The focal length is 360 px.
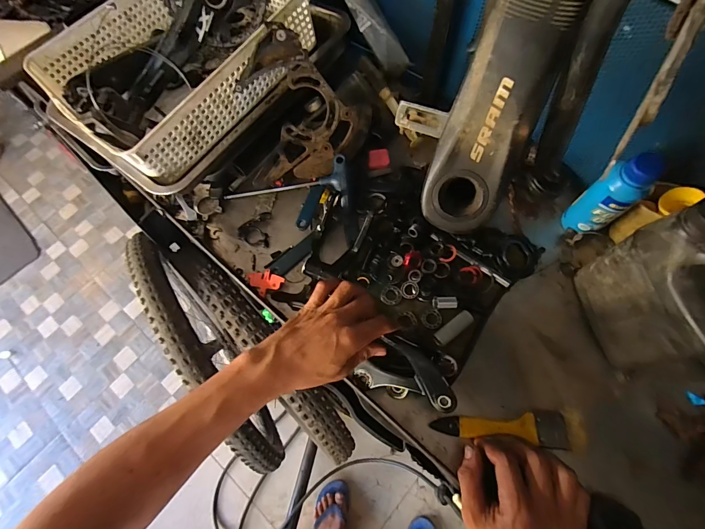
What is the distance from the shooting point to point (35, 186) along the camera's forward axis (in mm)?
1513

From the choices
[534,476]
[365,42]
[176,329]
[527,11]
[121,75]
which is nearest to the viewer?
[527,11]

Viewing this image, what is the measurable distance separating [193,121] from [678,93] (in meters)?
0.54

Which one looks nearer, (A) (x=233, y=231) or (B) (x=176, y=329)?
(A) (x=233, y=231)

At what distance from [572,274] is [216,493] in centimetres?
121.8

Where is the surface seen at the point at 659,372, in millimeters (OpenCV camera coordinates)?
(374, 132, 433)

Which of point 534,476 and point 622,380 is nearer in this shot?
point 534,476

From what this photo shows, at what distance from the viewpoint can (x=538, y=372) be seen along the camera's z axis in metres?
0.43

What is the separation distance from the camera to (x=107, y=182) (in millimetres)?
725

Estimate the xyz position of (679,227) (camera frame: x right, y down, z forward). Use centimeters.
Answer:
(29.1, -3.3, 31.7)

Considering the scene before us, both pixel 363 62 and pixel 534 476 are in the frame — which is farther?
pixel 363 62

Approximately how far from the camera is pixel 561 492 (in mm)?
333

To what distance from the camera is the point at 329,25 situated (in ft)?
1.82

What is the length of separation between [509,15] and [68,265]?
1781mm

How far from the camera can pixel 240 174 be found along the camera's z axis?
540 mm

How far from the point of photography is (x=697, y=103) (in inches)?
14.08

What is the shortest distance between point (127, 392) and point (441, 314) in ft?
4.27

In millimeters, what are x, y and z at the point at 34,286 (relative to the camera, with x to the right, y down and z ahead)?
(-1247, 85, 1395)

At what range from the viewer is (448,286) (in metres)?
0.48

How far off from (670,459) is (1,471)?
1.78 meters

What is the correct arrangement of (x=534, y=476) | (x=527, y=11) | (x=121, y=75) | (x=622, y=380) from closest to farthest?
1. (x=527, y=11)
2. (x=534, y=476)
3. (x=622, y=380)
4. (x=121, y=75)

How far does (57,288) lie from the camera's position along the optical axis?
4.573 feet

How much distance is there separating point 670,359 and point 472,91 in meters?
0.34
